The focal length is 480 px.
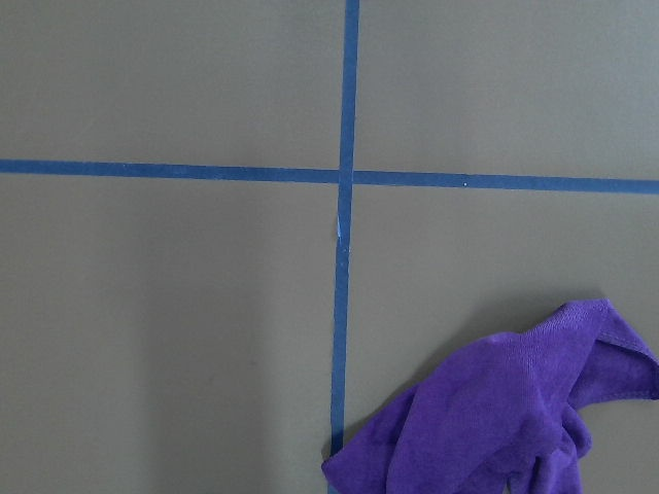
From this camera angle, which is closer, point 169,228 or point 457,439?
point 457,439

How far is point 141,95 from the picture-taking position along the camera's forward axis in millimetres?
343

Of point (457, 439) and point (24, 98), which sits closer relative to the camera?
point (457, 439)

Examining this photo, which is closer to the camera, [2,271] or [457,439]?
[457,439]

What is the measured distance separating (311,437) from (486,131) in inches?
10.13

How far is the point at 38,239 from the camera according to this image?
34.4 centimetres

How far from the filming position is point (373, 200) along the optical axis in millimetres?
345

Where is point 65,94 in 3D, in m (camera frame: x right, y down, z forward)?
(-0.191, -0.109, 0.343)

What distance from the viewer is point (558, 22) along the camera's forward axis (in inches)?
13.57

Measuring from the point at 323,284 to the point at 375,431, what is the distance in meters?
0.109

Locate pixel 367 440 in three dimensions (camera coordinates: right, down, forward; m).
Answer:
(0.025, 0.137, 0.333)

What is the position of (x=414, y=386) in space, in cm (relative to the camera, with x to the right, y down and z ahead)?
(6.0, 10.2, 34.3)

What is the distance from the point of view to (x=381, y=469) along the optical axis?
0.329 metres

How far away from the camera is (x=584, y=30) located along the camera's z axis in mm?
345

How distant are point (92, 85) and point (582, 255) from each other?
376mm

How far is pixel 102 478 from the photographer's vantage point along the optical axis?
347mm

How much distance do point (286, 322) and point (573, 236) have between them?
218mm

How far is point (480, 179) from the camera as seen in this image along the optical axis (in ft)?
1.134

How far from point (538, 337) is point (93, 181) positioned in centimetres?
32.6

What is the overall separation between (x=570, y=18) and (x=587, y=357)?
24.5 centimetres

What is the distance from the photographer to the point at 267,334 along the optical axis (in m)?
0.347
